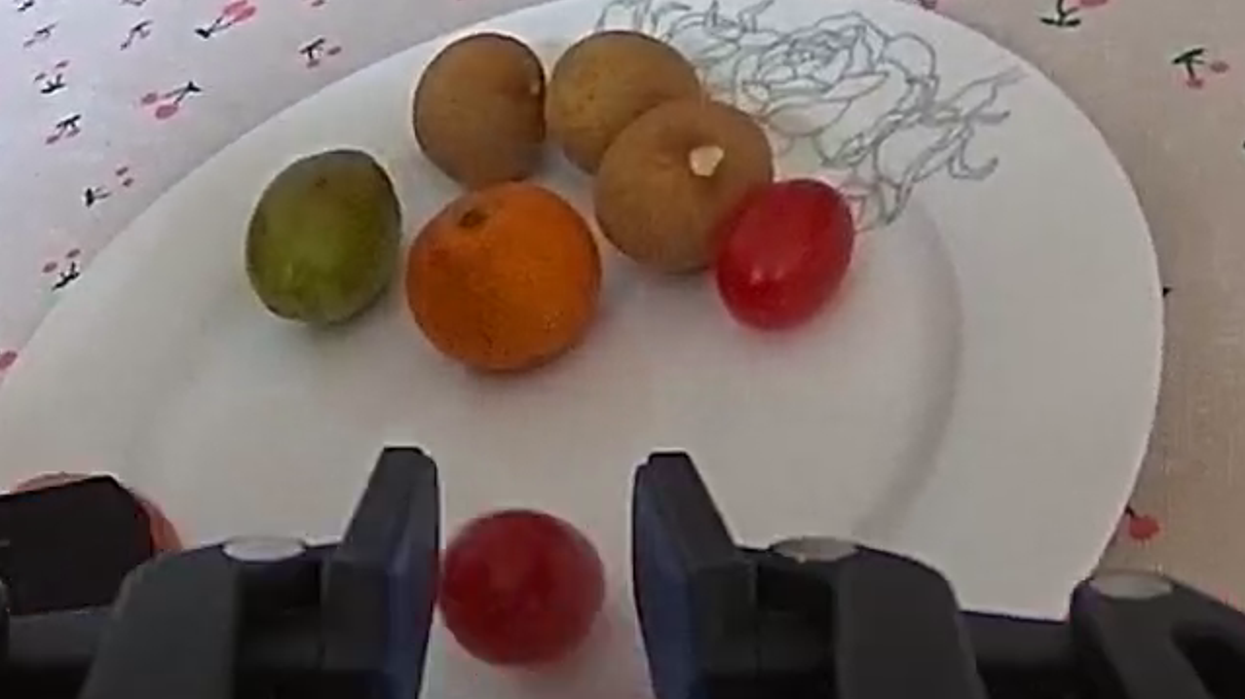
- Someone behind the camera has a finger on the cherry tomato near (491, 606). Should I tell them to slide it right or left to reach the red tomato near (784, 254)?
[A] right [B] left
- A
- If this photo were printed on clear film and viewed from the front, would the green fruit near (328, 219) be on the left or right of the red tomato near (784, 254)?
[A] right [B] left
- B
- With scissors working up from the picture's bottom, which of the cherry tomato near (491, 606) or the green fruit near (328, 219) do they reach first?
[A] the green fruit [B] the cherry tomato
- B
